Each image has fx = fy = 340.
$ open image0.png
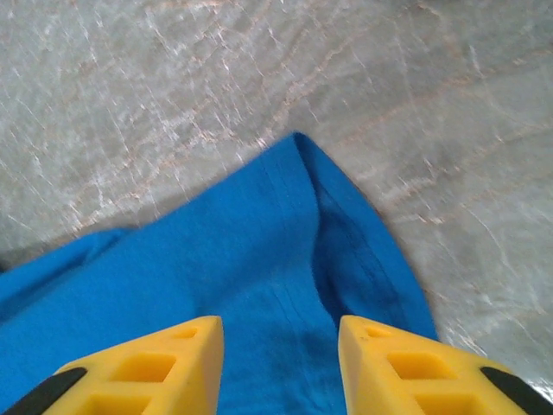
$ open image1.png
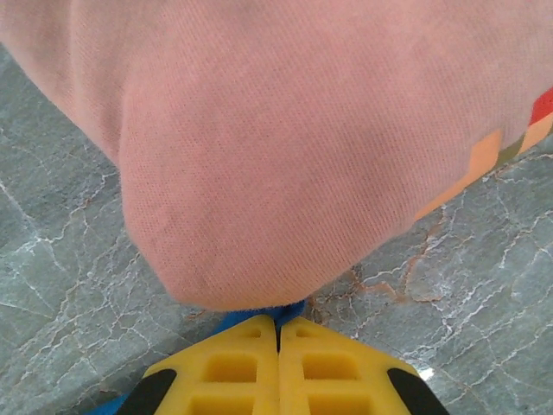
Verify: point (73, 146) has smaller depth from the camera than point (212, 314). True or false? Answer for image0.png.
false
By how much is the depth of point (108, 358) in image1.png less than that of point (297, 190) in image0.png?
4.9 centimeters
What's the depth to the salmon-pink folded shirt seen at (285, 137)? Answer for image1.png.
5.6 centimeters
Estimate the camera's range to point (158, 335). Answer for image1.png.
9.9 centimeters
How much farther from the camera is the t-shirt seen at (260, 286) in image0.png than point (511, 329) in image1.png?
4.8 centimeters
